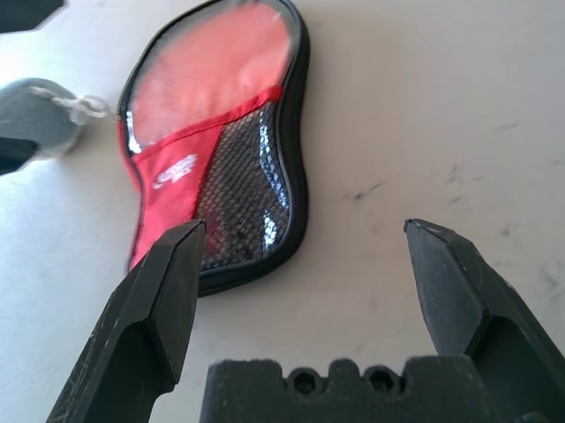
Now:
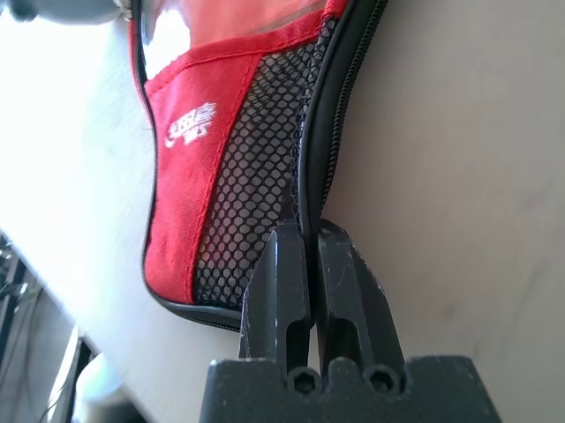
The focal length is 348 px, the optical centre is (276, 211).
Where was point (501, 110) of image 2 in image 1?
[347, 286]
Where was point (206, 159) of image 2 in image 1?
moved
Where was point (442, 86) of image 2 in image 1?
[314, 264]
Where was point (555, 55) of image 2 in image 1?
[374, 255]
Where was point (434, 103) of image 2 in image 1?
[309, 275]
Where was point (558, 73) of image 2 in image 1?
[376, 267]
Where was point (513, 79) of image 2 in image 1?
[354, 266]
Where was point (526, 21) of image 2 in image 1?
[360, 230]
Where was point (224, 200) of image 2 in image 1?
moved
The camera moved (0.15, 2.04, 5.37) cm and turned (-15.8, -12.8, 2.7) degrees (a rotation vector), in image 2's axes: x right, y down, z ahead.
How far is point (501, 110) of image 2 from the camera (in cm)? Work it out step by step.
Match in image 1: (347, 286)
Lens distortion: small
Without the rotation = (347, 286) rotated by (15.8, 12.8, -2.7) degrees = (433, 185)
Parallax in y = 185 − 110 = 75 px
Pixels from centre = 185 − 211 = -26 px
Depth = (focal length × move down − pixels from centre × move ahead) ÷ parallax = (348 × 2.04 − (-26) × 5.37) ÷ 75 = (709.92 − (-139.62)) ÷ 75 = 849.54 ÷ 75 = 11.3 cm
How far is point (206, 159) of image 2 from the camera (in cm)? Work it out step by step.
Match in image 1: it moved, so can't triangulate
Estimated depth ≈ 14.5 cm
